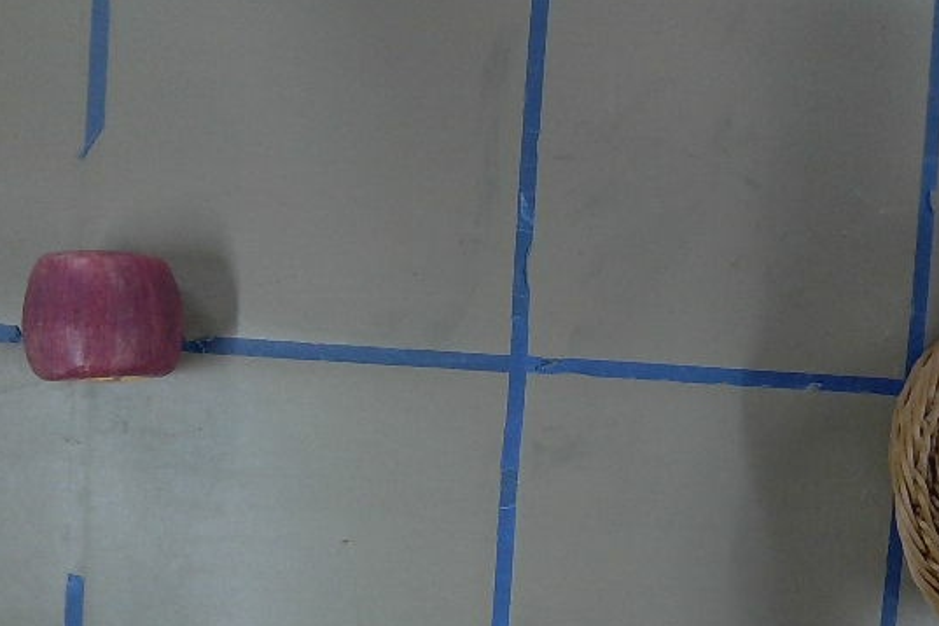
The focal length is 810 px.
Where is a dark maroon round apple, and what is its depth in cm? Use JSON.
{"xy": [102, 312], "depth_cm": 39.9}
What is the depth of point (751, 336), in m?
0.48
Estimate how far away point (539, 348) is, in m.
0.47
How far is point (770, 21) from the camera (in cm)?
46.9
